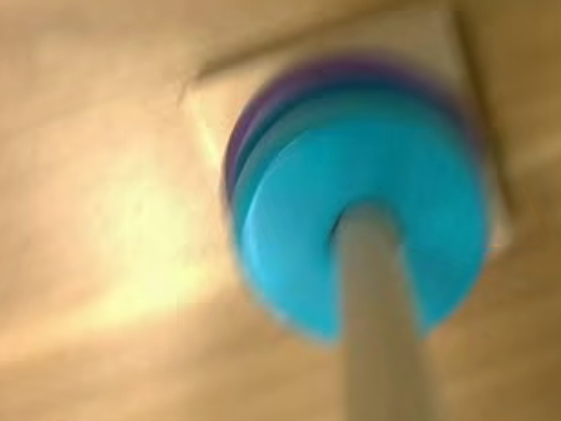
Quick sanity check: the spot at <405, 20> more than 38 centimetres out from the camera? (yes/no)
No

Estimate how far from the lens the peg seen at <390, 379> is. Report lengths in cm. A rough figure will do. Write numbers in words.
Ten centimetres

Determine whether the spot at <274, 104> or the spot at <193, 314> is closer to the camera.
The spot at <274, 104>

Which of the two, the spot at <501, 330> or the spot at <308, 219>, is further from the camera?
The spot at <501, 330>

What is the distance between the camera and the spot at <319, 369>, in cm? A rough figure will do. Write numbers in words.
Twenty-seven centimetres

